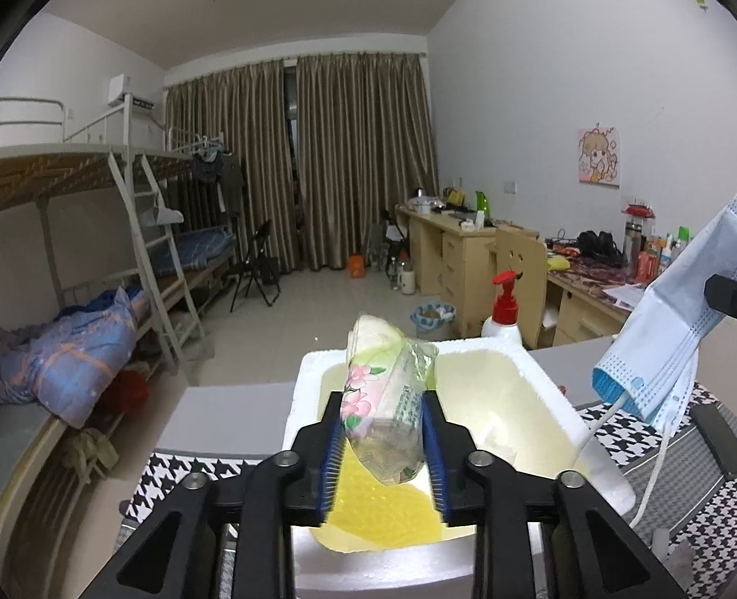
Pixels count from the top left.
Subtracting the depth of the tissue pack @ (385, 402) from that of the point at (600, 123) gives 36.6 in.
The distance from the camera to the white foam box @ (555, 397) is 6.5 in.
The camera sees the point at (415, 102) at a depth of 126.8 in.
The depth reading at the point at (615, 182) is 41.3 in.
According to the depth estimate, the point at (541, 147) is 61.9 in from the camera.
